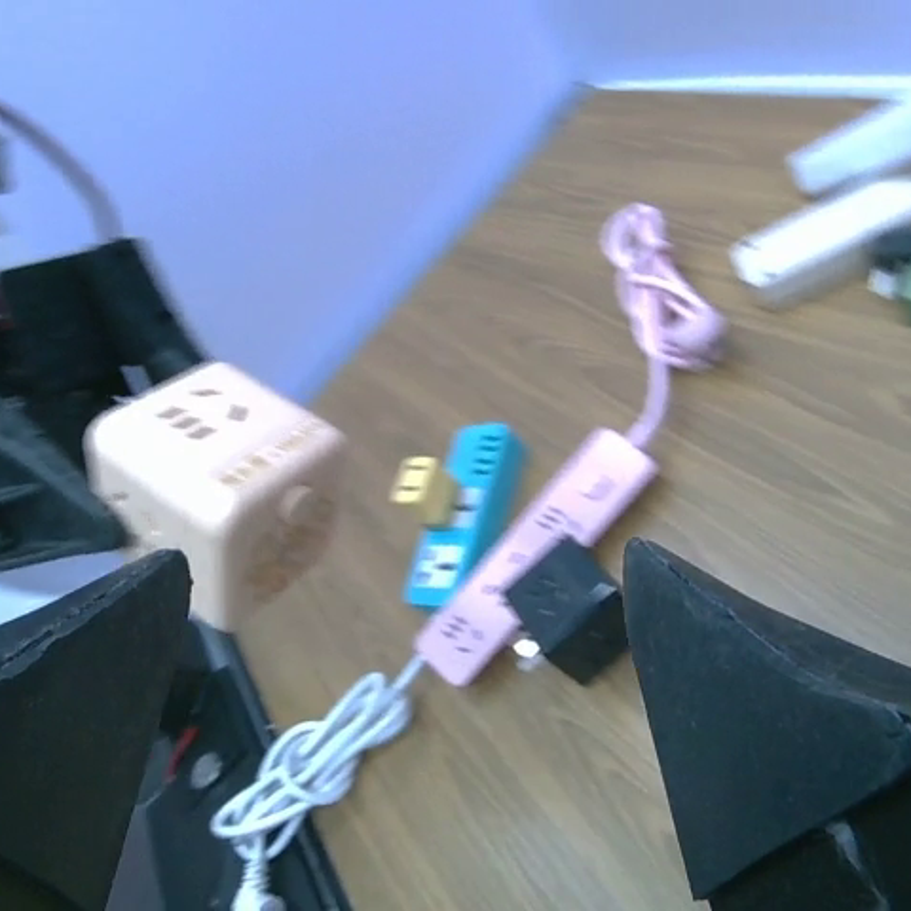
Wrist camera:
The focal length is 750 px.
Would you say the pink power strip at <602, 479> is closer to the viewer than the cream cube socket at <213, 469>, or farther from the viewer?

farther

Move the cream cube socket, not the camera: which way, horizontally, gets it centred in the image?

right

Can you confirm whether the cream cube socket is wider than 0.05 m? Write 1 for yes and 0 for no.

1

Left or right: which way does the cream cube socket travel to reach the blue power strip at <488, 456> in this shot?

right

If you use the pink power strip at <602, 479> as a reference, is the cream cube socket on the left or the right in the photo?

left

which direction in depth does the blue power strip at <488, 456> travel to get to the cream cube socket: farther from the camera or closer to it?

closer

